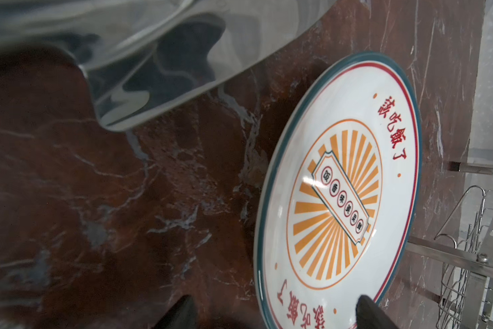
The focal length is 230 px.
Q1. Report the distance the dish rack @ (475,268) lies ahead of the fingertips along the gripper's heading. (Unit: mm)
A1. roughly 92 mm

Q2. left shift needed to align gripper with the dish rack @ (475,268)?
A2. nope

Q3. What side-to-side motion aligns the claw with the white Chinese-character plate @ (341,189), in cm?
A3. 5.2 cm right

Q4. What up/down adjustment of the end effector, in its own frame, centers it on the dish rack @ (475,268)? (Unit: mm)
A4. 78 mm down

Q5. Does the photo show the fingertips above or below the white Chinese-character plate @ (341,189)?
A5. below

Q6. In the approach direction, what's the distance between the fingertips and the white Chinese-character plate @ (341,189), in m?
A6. roughly 0.089 m

